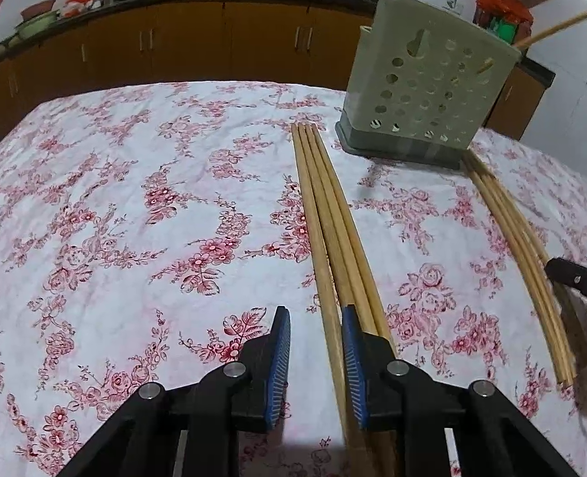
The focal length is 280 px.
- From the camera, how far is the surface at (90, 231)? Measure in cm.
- 15.0 centimetres
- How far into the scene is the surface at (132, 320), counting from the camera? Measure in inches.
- 4.7 inches
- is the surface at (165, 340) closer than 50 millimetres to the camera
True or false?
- false
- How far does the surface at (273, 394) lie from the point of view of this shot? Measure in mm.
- 70 millimetres
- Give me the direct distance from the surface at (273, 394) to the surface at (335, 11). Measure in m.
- 1.411 metres
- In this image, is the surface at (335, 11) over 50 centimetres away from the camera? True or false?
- true
